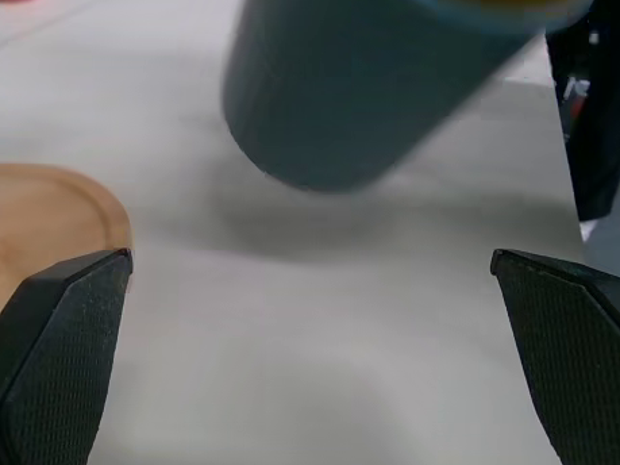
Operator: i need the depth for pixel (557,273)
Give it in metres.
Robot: 0.085 m.
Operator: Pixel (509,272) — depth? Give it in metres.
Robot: 0.097 m.
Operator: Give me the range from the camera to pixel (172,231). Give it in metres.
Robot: 0.223 m.
